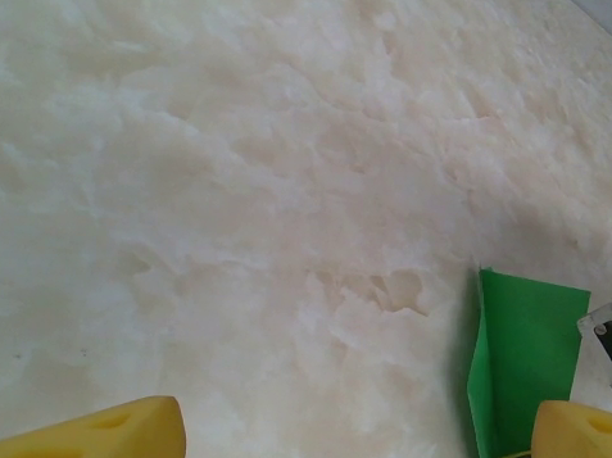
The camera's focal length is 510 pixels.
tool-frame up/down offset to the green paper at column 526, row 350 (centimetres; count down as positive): 12
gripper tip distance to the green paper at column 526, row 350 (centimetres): 23
